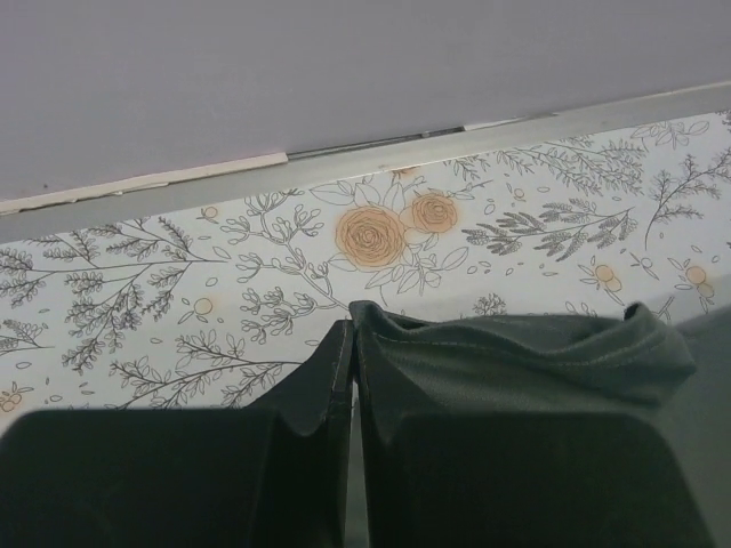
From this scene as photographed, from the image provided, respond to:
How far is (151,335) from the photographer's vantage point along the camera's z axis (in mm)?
222

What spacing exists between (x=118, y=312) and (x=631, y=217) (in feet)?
0.979

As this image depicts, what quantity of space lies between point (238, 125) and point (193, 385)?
0.139 meters

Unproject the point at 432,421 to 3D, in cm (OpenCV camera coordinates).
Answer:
(0.6, 1.0, 3.3)

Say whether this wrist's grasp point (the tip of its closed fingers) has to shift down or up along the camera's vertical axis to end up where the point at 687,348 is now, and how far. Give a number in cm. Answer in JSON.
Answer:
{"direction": "down", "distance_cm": 2.1}

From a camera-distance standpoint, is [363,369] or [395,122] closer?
[363,369]

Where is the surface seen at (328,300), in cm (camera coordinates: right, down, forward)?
(-1.5, 1.2, 23.7)

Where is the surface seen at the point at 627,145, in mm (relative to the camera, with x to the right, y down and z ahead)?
(180, -88, 295)

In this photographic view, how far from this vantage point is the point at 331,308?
23.5cm

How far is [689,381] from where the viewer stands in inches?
9.33

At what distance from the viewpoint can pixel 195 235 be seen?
244 millimetres

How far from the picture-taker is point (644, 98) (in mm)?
317

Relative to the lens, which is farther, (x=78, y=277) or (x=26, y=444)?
(x=78, y=277)

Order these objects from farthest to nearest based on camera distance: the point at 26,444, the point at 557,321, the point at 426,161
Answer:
the point at 426,161 → the point at 557,321 → the point at 26,444

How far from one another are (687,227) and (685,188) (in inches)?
1.16

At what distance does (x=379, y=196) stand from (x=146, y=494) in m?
0.243

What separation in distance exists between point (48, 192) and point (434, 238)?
21.8 cm

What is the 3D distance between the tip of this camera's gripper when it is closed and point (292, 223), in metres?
0.119

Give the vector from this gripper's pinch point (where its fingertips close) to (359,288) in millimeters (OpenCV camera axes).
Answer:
(3, -13, 91)

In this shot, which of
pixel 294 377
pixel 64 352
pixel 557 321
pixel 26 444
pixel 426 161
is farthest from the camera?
pixel 426 161

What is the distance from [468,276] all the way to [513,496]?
226 mm

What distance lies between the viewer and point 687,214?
277 millimetres

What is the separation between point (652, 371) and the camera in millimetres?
233

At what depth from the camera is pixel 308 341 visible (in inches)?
8.95

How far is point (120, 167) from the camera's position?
0.812ft

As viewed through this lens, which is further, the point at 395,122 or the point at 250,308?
the point at 395,122

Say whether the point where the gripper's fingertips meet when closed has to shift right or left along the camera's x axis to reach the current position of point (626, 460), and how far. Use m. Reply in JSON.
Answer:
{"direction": "right", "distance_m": 0.020}
